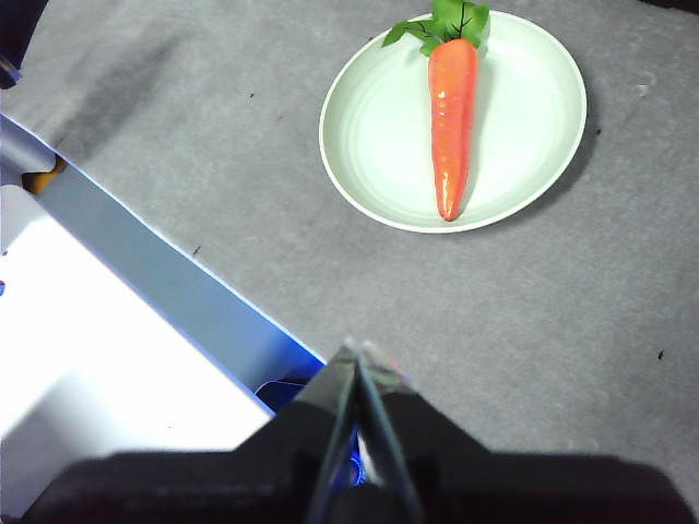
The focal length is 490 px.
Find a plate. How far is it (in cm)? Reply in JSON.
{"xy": [524, 120], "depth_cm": 37.9}
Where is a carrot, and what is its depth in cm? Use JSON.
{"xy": [451, 120], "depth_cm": 36.2}
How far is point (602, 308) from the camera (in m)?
0.320
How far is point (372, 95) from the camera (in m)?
0.427
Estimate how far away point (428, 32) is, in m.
0.391
